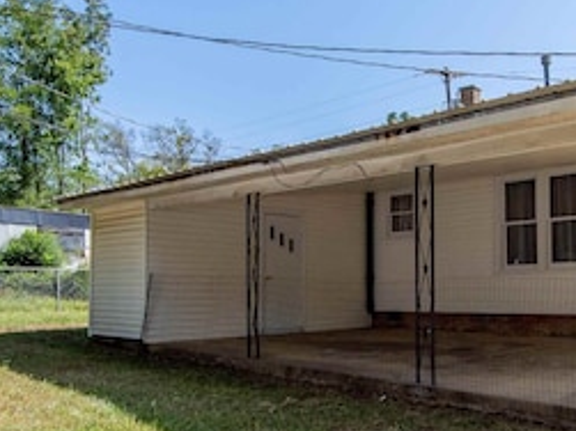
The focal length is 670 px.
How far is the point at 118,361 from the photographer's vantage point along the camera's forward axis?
9322 mm

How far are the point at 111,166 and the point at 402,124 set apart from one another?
97.1 ft

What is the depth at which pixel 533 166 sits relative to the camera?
29.1 feet

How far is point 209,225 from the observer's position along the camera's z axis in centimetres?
1056

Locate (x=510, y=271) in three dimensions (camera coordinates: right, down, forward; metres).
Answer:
(3.28, 0.83, 9.45)

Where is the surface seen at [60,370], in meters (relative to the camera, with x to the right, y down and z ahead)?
(-2.60, 1.84, 8.32)

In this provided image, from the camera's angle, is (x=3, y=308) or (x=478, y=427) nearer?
(x=478, y=427)

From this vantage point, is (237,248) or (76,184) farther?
(76,184)

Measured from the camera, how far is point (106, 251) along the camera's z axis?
441 inches

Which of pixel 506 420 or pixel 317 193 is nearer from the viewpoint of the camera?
pixel 506 420

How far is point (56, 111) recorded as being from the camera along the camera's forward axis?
31.2 metres

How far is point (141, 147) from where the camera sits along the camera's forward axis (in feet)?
116

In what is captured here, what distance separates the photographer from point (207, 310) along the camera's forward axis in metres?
10.4

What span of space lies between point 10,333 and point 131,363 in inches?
182

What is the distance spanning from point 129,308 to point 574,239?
652cm

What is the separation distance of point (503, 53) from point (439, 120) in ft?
43.3

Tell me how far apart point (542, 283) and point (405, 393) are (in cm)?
406

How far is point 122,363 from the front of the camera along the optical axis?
9.09 metres

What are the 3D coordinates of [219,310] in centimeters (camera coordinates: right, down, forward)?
(-100, 148, 1054)

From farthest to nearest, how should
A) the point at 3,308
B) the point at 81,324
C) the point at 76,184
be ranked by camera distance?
the point at 76,184
the point at 3,308
the point at 81,324

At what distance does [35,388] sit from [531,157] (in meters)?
6.19

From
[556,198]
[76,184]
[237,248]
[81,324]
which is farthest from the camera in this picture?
[76,184]

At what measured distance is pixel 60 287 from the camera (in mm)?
19204
